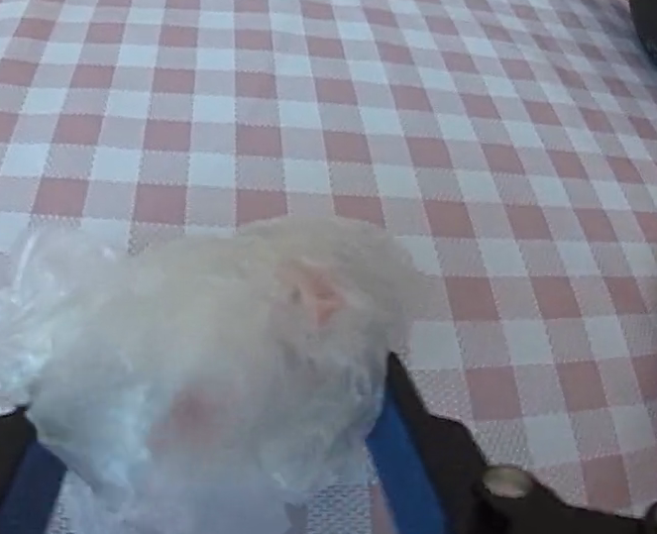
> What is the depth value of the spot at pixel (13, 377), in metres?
about 0.092 metres
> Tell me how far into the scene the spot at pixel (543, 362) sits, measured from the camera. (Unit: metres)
about 0.158 metres
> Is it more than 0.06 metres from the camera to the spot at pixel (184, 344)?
yes
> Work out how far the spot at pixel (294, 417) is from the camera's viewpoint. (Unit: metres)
about 0.096 metres
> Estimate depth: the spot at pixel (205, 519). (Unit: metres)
about 0.094 metres
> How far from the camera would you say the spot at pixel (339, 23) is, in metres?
about 0.239 metres
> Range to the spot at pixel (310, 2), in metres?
about 0.245 metres
